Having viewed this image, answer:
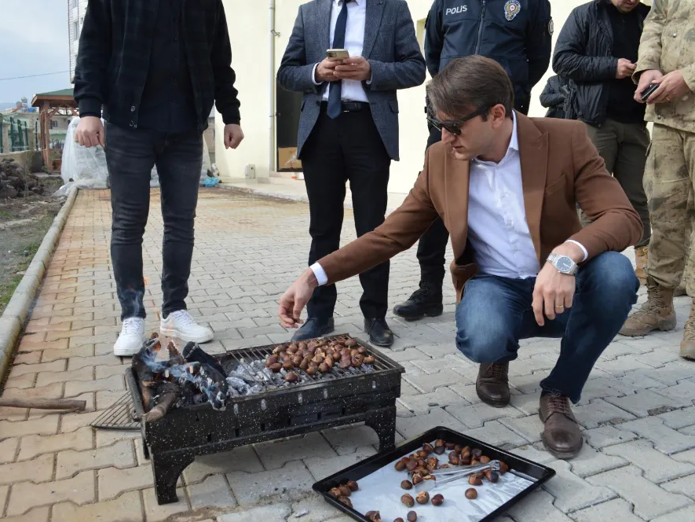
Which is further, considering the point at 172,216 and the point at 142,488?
the point at 172,216

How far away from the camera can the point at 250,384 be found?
8.94 ft

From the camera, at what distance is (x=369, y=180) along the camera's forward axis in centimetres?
420

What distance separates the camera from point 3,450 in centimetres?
290

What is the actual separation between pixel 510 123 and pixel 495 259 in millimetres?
656

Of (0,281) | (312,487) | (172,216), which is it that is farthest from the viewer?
(0,281)

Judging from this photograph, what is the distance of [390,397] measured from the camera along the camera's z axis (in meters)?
2.82

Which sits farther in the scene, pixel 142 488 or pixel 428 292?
pixel 428 292

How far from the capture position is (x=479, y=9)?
4.56 metres

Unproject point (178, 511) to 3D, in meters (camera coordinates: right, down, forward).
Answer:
(-0.62, 0.93, 2.43)

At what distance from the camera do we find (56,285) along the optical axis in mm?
6129

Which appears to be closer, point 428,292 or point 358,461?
point 358,461

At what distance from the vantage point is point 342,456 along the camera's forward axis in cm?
285

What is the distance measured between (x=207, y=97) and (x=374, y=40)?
1130mm

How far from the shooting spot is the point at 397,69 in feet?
13.6

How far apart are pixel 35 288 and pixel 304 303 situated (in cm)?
411

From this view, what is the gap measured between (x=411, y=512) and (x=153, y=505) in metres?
0.97

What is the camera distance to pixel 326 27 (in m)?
4.25

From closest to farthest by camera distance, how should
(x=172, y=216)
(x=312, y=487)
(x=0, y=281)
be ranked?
(x=312, y=487)
(x=172, y=216)
(x=0, y=281)

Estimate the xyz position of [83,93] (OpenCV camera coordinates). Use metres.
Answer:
(-1.52, -0.96, 3.81)

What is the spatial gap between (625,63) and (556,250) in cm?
276

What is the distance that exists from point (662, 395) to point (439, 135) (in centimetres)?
225

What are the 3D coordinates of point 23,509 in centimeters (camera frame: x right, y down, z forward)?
(-120, 92, 245)
